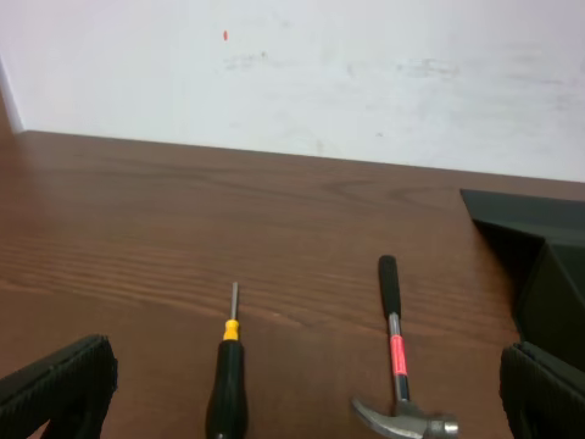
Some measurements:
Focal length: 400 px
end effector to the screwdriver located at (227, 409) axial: 4 inches
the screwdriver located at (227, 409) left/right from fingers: 2 inches to the left
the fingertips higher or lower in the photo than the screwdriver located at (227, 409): higher
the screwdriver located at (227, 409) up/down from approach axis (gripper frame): 5 inches down
